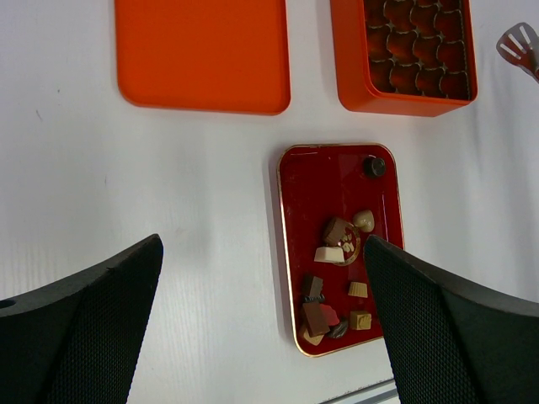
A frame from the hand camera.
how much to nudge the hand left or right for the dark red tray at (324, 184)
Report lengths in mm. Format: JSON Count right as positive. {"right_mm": 71}
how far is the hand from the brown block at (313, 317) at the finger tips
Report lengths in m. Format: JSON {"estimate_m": 0.24}
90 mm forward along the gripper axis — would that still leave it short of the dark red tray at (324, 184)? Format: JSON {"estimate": true}
